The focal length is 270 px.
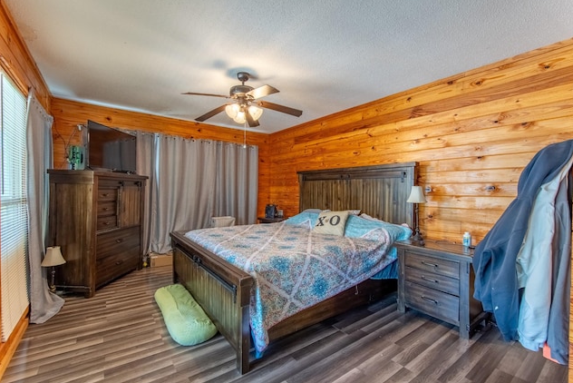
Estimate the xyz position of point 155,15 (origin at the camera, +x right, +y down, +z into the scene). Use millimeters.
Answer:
(-926, -1241, 1881)

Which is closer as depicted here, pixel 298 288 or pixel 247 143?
pixel 298 288

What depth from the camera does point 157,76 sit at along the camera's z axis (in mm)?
2901

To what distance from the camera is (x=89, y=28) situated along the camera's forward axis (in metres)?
2.04

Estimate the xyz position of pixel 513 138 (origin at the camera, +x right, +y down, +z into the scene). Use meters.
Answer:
(2.06, -0.48, 2.40)

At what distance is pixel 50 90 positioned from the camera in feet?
11.1

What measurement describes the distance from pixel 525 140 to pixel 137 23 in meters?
3.32

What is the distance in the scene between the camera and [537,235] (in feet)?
5.48

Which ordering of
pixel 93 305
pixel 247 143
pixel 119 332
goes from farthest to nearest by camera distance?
pixel 247 143 > pixel 93 305 > pixel 119 332

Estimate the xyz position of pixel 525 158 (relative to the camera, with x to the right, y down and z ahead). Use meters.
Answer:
(2.10, -0.29, 2.33)

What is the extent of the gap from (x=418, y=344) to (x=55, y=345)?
2.89 metres

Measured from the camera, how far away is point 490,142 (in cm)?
254

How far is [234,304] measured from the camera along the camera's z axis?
6.24ft

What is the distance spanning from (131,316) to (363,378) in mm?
2180

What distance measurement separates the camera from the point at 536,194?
5.58 feet

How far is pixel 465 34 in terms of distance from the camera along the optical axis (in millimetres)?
2075

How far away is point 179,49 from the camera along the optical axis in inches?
91.4

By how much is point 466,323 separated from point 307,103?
119 inches

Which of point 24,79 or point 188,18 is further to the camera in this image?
point 24,79

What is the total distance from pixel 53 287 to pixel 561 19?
5.22 meters

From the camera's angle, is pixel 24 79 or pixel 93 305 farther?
pixel 93 305

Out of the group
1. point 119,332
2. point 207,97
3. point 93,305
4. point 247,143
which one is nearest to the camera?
point 119,332

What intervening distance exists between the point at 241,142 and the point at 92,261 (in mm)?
3231
